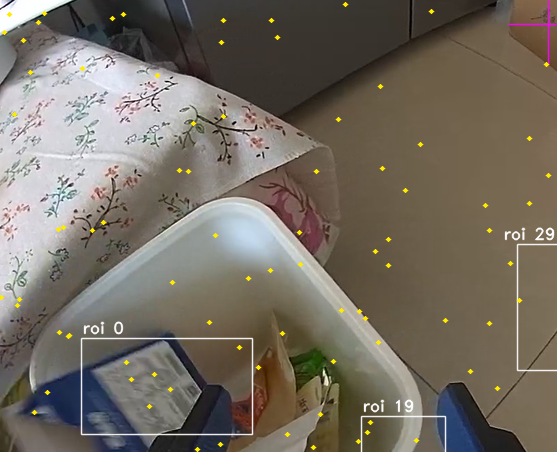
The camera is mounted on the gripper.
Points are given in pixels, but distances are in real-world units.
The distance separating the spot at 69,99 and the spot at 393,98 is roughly 0.551 m.
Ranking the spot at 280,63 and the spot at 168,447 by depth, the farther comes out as the spot at 280,63.
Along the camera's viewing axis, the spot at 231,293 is 0.382 m out.
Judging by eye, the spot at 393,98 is 0.725 m from the camera.
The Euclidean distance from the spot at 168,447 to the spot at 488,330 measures 0.488 m.
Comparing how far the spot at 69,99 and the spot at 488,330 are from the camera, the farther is the spot at 488,330.
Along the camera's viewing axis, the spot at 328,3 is 0.576 m out.
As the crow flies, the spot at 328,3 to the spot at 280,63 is 0.121 m.
